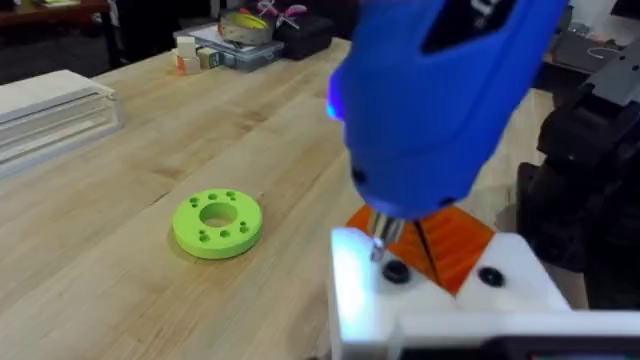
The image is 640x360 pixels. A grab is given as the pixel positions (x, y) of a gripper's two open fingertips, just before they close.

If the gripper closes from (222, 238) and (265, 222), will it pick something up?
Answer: No

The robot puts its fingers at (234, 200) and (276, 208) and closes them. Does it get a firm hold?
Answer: No

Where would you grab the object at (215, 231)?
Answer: [[222, 226], [267, 234]]

